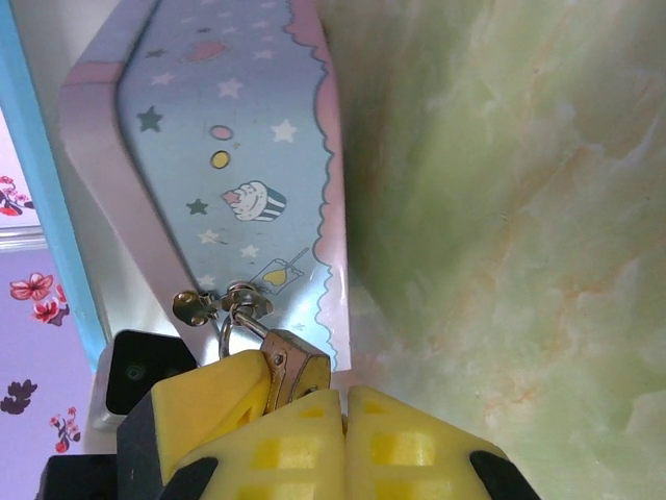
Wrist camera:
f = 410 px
Estimate the distance from the camera to the spot at pixel (142,425).
12.2 cm
What's the distance to the padlock @ (299,365) from the camera position?
11.3 cm
between the spot at pixel (600,415) and the spot at pixel (156,330) which is further from camera
the spot at pixel (156,330)
What depth does the camera see the spot at pixel (24,65) at?
19.7 cm
